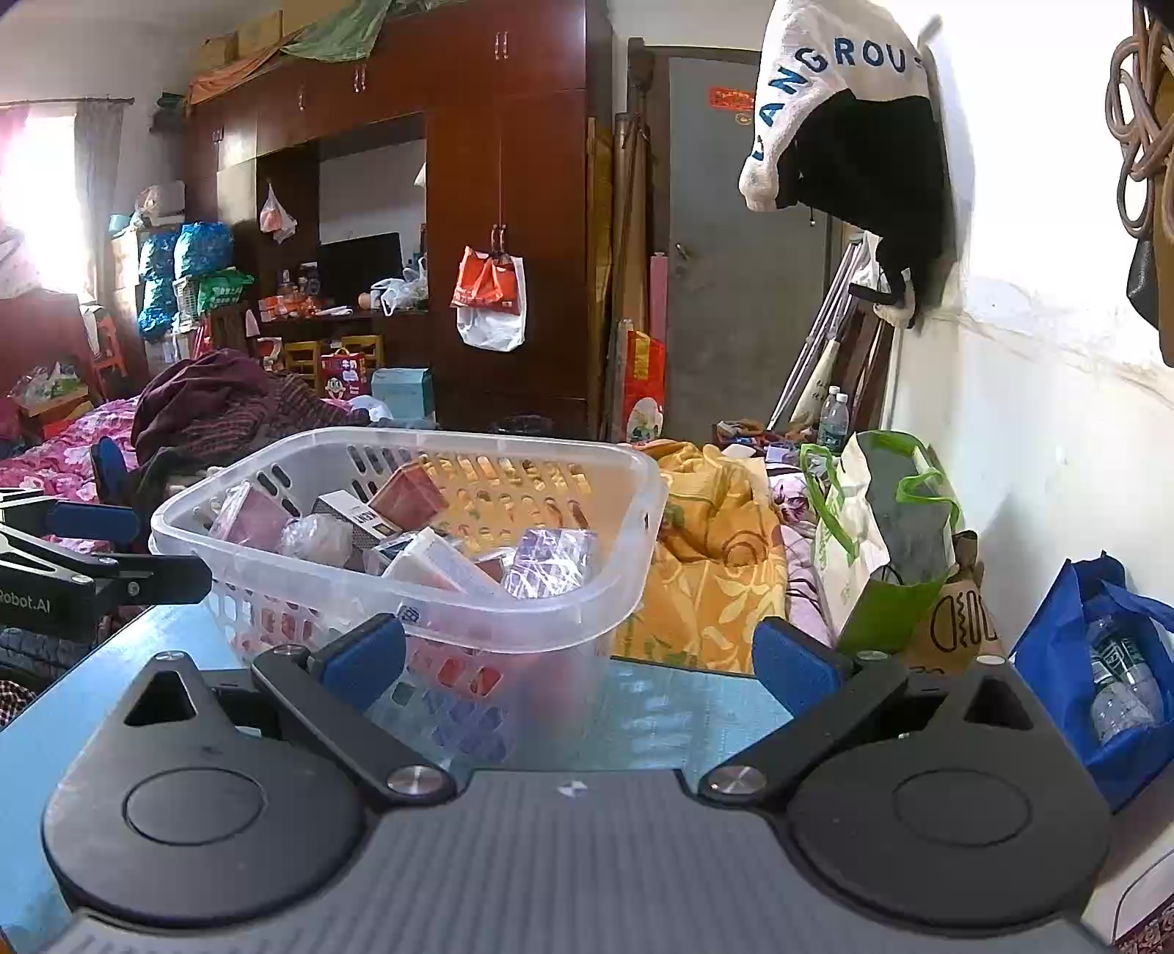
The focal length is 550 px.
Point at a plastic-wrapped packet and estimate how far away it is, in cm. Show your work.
Pixel: (552, 561)
Edges: (513, 562), (590, 566)
Size in pixels = √((590 - 513)² + (566 - 562)²) = 77 px
Real size ≈ 3.9 cm
Depth = focal length × real size / size in pixels = 550 × 3.9 / 77 = 27.9 cm
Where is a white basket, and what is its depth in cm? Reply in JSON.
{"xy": [503, 677], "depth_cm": 22.7}
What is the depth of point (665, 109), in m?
2.158
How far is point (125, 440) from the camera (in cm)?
126.0
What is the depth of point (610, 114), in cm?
222.8
